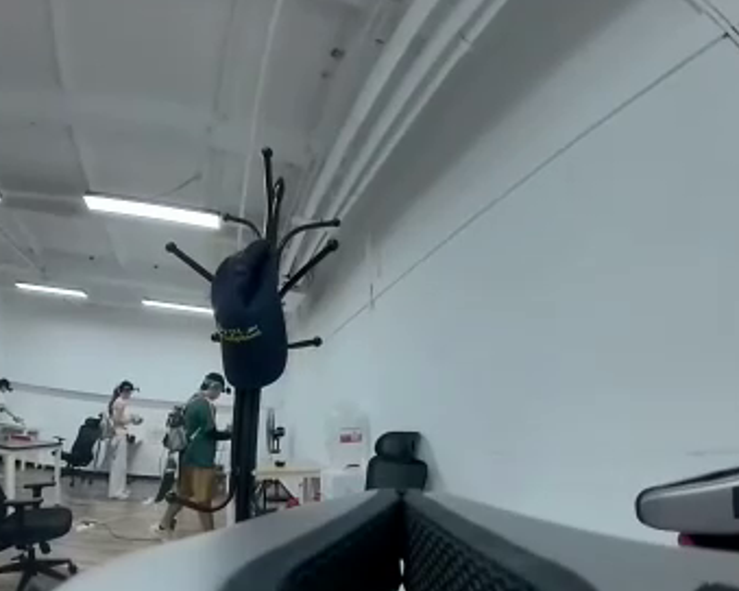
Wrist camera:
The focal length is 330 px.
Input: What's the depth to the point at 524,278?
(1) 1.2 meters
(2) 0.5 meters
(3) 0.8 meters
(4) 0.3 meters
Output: 1
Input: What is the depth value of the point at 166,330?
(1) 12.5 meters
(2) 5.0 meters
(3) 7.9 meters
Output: 2
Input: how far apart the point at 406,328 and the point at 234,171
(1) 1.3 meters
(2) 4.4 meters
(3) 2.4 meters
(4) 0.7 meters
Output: 3
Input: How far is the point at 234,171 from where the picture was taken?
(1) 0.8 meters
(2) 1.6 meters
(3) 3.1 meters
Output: 3
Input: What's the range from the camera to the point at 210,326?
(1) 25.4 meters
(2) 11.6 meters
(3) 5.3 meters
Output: 3
